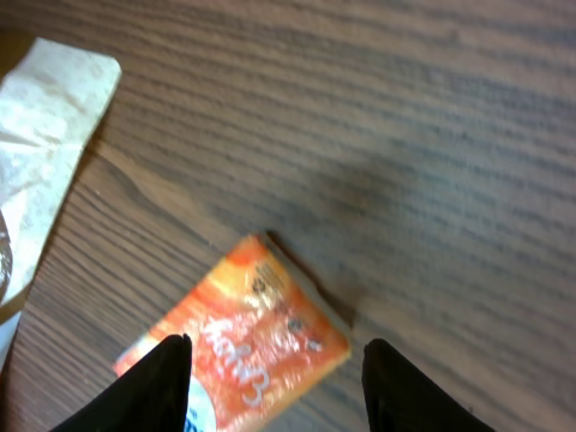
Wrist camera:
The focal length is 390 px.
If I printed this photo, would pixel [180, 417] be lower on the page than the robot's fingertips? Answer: Yes.
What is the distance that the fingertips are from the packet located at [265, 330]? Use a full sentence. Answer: The packet located at [265, 330] lies roughly 0.031 meters from the fingertips.
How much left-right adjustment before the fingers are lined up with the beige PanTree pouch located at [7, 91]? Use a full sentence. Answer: The TCP must translate sideways to align with the beige PanTree pouch located at [7, 91], by 0.115 meters left.
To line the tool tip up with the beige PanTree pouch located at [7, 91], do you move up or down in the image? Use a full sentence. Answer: In the wrist camera frame, the gripper points at the beige PanTree pouch located at [7, 91] by going up.
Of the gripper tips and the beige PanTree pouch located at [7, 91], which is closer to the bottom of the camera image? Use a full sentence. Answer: The gripper tips are closer to the bottom edge than the beige PanTree pouch located at [7, 91].
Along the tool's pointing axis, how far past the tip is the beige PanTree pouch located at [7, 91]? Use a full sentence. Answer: The along-axis distance from the fingertips to the beige PanTree pouch located at [7, 91] works out to 0.097 meters.
